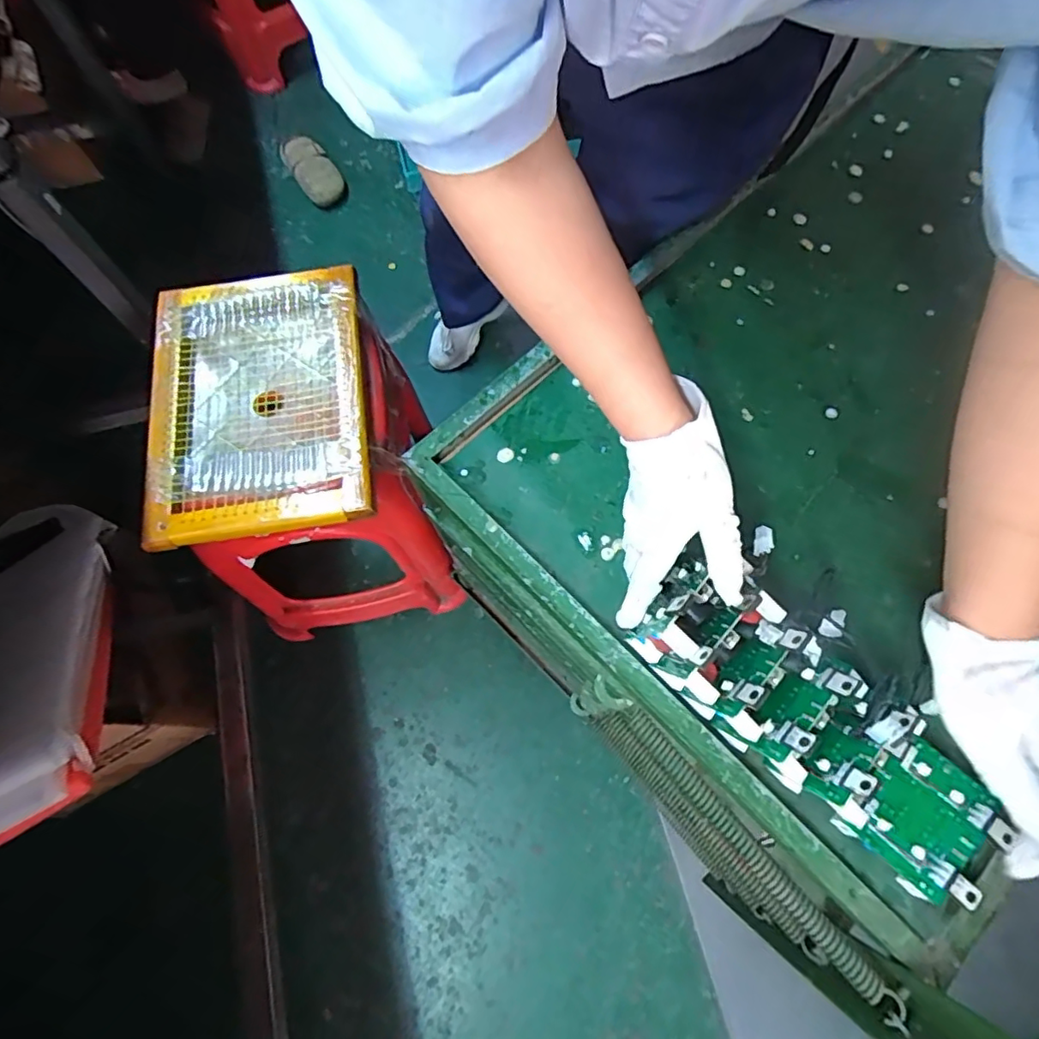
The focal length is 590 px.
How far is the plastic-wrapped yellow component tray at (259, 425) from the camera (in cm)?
69.4
